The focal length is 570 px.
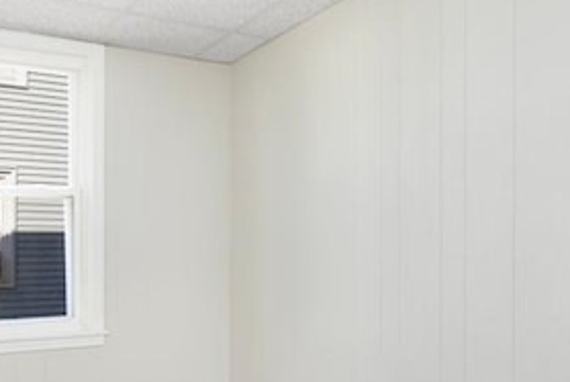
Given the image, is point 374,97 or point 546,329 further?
point 374,97

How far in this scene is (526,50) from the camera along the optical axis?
2273 millimetres

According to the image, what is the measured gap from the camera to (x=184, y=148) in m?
3.67

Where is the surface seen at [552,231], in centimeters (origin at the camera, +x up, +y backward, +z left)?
(-16, -214, -87)

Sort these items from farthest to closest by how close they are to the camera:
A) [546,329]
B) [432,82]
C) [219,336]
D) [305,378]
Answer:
[219,336]
[305,378]
[432,82]
[546,329]

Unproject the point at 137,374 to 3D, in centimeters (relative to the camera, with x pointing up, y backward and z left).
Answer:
(-113, -329, 91)

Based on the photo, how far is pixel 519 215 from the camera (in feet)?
7.32

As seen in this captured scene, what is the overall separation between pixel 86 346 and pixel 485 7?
2549 millimetres

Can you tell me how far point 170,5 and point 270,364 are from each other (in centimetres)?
206

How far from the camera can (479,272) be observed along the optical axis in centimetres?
233

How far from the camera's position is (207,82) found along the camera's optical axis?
382 centimetres

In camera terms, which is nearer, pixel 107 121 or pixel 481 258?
pixel 481 258

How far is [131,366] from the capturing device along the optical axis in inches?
129

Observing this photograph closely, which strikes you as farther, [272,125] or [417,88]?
[272,125]

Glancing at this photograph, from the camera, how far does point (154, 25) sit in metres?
3.18

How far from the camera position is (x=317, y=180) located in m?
3.11

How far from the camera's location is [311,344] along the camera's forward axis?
3.04 m

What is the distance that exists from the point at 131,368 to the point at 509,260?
2.17 metres

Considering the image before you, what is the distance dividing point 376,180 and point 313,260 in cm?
57

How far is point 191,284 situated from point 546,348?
6.89ft

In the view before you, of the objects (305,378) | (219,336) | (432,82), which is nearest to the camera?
(432,82)

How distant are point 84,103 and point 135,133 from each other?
359mm

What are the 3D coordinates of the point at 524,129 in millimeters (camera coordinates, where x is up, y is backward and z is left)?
(195, -2251, -803)
